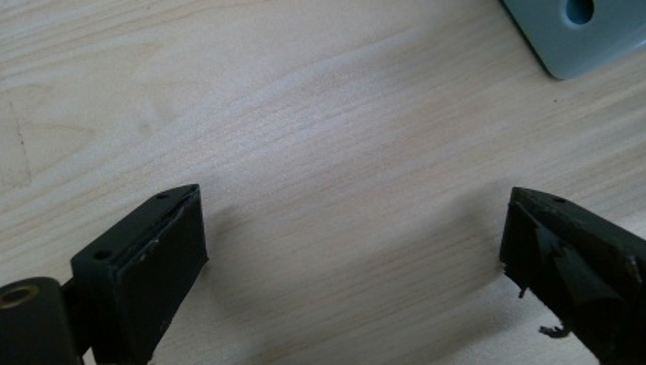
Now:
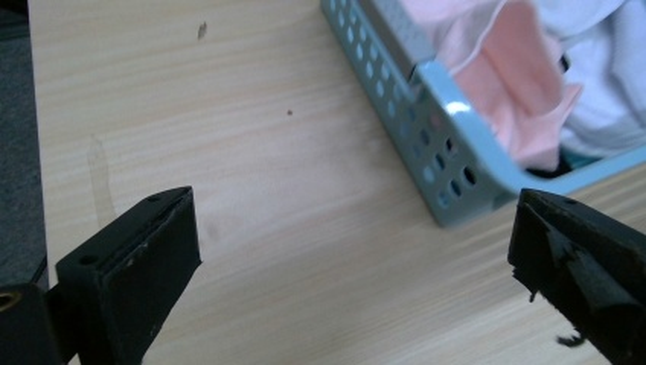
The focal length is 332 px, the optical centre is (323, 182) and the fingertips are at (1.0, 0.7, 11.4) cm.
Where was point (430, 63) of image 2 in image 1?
out of view
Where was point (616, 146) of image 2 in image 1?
out of view
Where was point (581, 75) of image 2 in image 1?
out of view
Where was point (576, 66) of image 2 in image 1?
out of view
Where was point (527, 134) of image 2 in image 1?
out of view
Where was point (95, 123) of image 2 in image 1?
out of view
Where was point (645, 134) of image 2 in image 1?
out of view
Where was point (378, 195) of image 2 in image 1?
[439, 33]
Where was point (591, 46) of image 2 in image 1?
out of view
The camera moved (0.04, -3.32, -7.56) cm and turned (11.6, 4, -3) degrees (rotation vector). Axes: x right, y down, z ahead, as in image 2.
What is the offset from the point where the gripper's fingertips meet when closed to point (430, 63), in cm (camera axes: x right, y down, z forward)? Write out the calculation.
Same point in image 1: out of view, so can't triangulate
Depth ≈ 13.0 cm
Right of the camera = (x - centre x) * depth / focal length = (430 - 323) * 13.0 / 332 = 4.2 cm
Down from the camera = (y - centre y) * depth / focal length = (63 - 182) * 13.0 / 332 = -4.7 cm
From the fingertips = (right, down, depth) - fingertips = (4.2, -4.7, 13.0) - (1.0, 0.7, 11.4) = (3.2, -5.4, 1.6) cm
Would the fingertips close on that exact spot? no
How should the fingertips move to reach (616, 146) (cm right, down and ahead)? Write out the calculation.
Same point in image 1: out of view, so can't triangulate
Depth ≈ 20.2 cm
Right of the camera ≈ 18.1 cm
Down from the camera ≈ -2.2 cm
From the fingertips = (right, down, depth) - fingertips = (18.1, -2.2, 20.2) - (1.0, 0.7, 11.4) = (17.1, -2.9, 8.8) cm
Would the fingertips close on that exact spot? no
